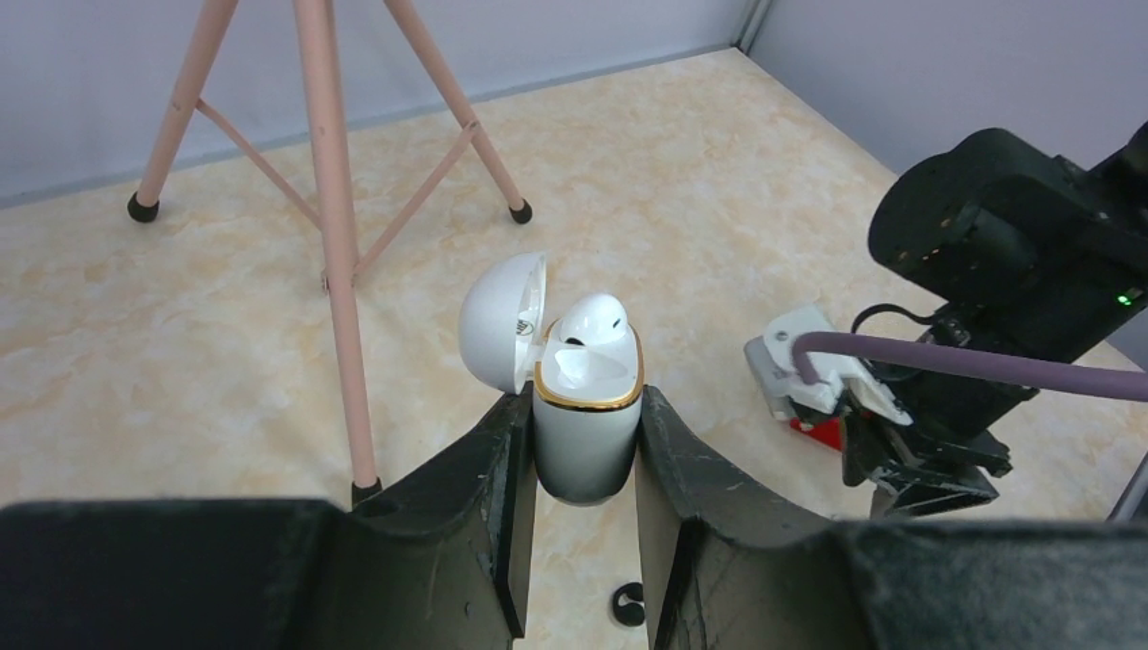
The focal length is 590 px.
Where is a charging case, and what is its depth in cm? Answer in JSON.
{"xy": [588, 378], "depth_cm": 11.2}
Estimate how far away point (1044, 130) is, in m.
0.685
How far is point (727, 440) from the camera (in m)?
0.471
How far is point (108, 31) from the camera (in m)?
0.443
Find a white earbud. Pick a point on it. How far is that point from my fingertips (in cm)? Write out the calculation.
Where the fingertips would meet: at (583, 401), depth ≈ 14.9 cm
White earbud: at (592, 325), depth ≈ 11.8 cm
Forward = object depth - fingertip depth = 11.8 - 14.9 = -3.1 cm
Right of the fingertips ≈ 0.2 cm
Down from the fingertips ≈ -1.9 cm
Total distance = sqrt(forward^2 + right^2 + down^2) = sqrt((-3.1)^2 + 0.2^2 + (-1.9)^2) = 3.6 cm
